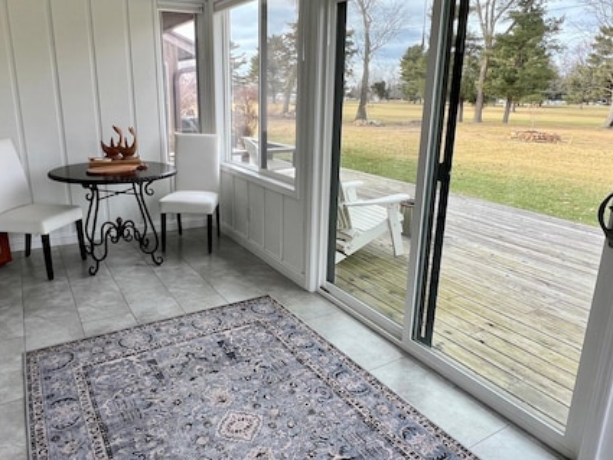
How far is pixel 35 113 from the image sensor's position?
365 cm

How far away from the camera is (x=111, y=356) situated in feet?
7.81

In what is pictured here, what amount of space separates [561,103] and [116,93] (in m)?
3.57

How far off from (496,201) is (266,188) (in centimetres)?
189

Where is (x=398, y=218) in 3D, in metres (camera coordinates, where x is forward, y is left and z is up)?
(2.85, -0.58, 0.08)

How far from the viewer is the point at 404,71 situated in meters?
2.40

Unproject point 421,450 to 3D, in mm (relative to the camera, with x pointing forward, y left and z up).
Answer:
(1842, -452, -869)

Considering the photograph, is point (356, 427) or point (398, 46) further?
point (398, 46)

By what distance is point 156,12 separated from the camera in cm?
395

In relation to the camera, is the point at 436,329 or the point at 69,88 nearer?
the point at 436,329

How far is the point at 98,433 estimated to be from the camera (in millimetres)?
1862

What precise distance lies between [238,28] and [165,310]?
255cm

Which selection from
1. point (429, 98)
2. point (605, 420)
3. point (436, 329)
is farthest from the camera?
point (436, 329)

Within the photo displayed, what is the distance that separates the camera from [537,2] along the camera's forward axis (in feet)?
5.93

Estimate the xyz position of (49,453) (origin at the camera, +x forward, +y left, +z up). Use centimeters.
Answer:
(175, 101, -87)

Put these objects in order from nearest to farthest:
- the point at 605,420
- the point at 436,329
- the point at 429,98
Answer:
the point at 605,420
the point at 429,98
the point at 436,329

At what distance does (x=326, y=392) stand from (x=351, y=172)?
4.68 feet

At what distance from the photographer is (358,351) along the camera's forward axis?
99.3 inches

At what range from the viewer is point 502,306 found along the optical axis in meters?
2.71

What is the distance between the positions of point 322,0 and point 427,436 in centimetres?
242

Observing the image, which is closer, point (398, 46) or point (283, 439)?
point (283, 439)

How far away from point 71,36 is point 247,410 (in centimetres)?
341

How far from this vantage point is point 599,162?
1.73m
